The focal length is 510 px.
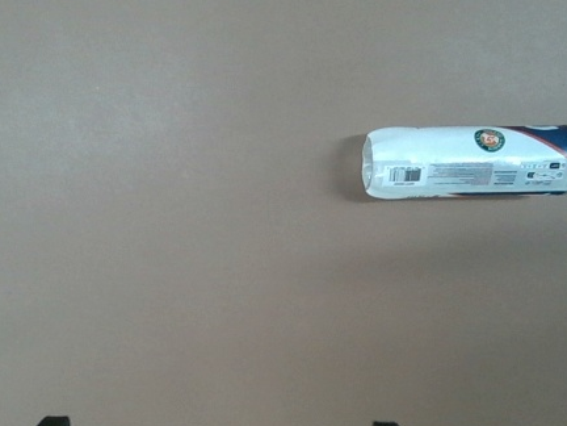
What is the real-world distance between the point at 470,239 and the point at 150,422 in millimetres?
462

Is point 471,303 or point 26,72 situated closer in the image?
point 26,72

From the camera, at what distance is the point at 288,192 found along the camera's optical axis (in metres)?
0.600

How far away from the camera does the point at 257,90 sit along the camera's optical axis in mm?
583

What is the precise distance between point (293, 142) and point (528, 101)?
26.7 cm

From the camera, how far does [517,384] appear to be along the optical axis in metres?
0.642

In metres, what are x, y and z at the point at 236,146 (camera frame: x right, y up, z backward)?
(-0.054, 0.075, -0.590)

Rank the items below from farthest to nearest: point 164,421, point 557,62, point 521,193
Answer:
point 164,421
point 557,62
point 521,193

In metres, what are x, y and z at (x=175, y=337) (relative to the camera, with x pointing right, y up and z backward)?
(-0.135, -0.155, -0.618)

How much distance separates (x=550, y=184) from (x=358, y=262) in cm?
21.6

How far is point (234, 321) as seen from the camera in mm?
618

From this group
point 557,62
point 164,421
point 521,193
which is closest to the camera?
point 521,193

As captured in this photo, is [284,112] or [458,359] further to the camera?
[458,359]

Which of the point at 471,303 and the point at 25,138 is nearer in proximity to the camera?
the point at 25,138

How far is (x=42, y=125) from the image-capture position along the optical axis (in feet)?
1.897

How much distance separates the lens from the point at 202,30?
22.53 inches

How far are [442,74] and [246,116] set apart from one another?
22.4 cm

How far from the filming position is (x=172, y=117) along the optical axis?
1.914 feet

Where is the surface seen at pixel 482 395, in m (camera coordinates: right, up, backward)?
(0.253, -0.232, -0.643)

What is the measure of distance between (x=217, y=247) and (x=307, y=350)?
0.561ft

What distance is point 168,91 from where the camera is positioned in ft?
1.900

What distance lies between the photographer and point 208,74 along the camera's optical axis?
1.898 ft

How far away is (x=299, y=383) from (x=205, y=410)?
12.8 centimetres
